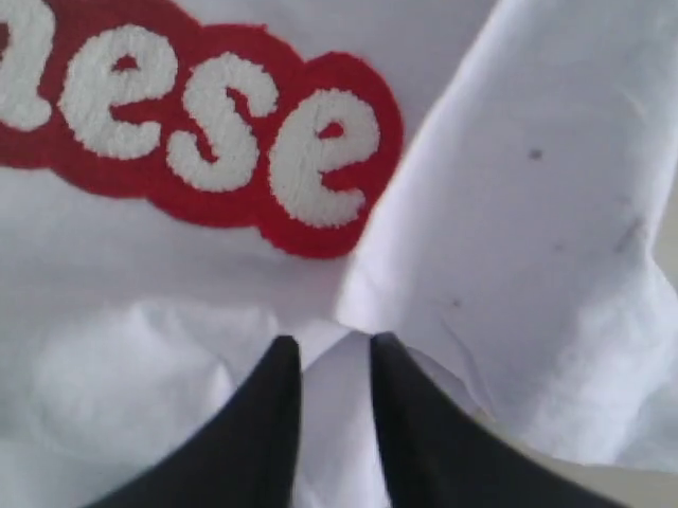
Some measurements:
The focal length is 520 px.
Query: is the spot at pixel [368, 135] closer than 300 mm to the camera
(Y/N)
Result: Y
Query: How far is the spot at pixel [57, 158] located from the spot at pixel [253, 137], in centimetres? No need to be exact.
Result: My estimate is 6 cm.
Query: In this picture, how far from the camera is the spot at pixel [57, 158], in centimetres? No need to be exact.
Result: It's roughly 17 cm from the lens.
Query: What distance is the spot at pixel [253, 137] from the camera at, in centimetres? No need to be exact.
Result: The depth is 18 cm.
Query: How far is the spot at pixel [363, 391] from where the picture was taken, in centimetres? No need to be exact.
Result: Its depth is about 19 cm.
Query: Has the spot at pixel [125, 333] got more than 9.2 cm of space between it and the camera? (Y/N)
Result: Y
